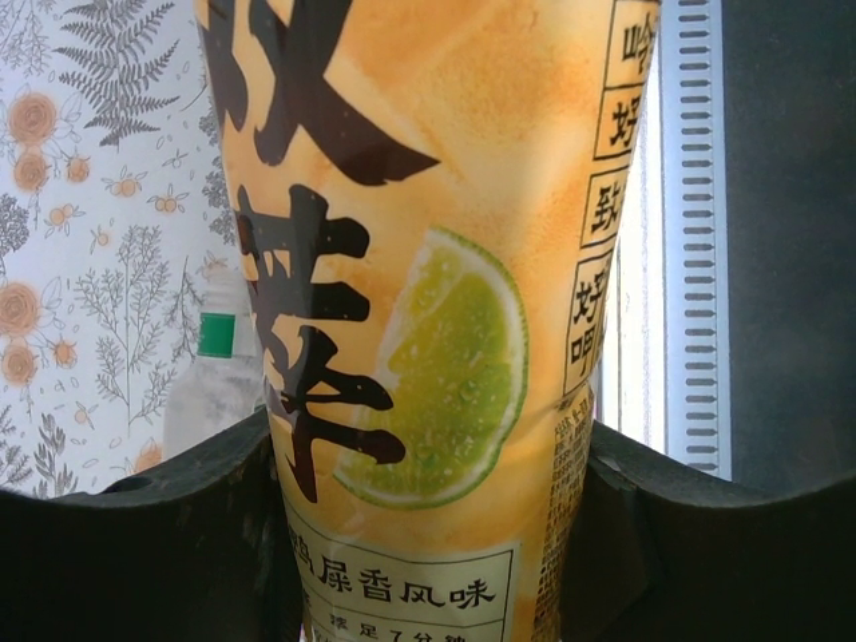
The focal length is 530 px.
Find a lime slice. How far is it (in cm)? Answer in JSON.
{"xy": [452, 347], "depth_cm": 6.0}
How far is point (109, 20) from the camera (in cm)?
39.6
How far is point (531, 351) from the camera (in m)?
0.063
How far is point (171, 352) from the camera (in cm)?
37.9
